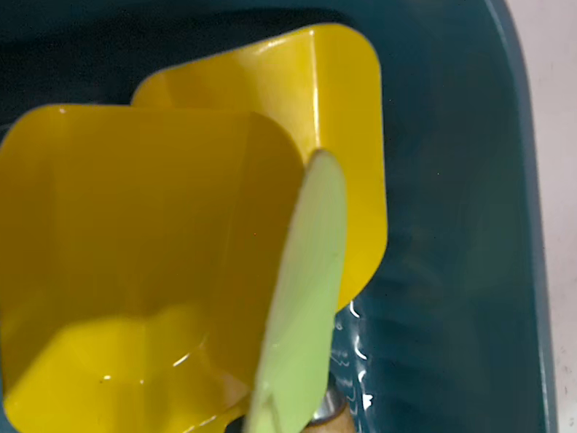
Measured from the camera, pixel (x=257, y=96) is 12 cm away.
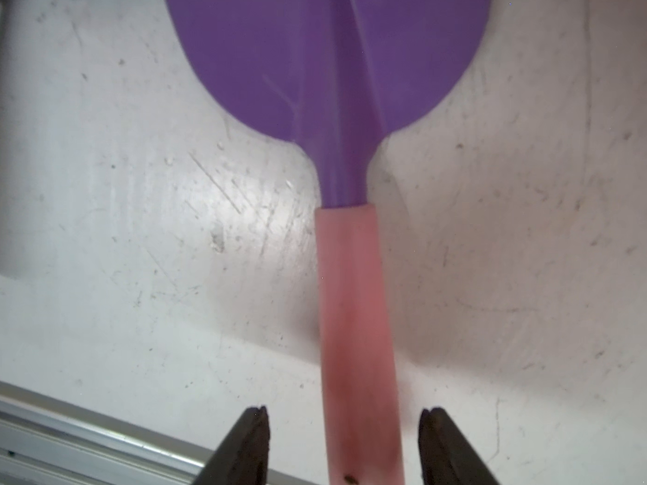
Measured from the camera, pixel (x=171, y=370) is 13 cm away.
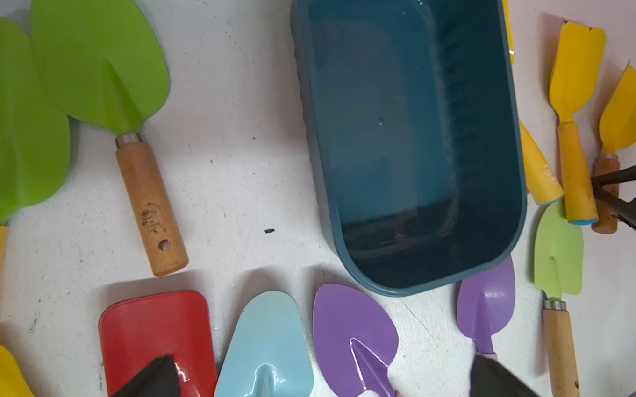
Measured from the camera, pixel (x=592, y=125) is 37 cm away.
